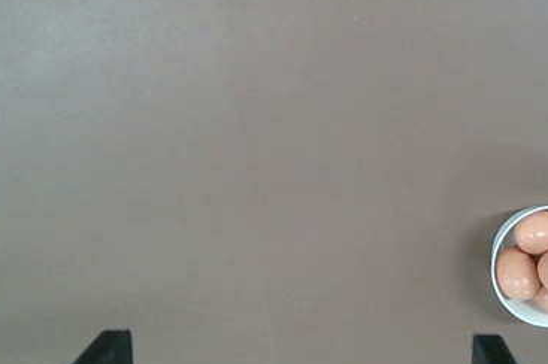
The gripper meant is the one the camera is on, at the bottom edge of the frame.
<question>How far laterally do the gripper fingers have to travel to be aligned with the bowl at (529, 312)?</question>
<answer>right 188 millimetres</answer>
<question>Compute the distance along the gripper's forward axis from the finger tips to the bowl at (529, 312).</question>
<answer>365 millimetres</answer>
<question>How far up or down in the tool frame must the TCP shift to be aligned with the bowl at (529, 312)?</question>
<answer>down 151 millimetres</answer>
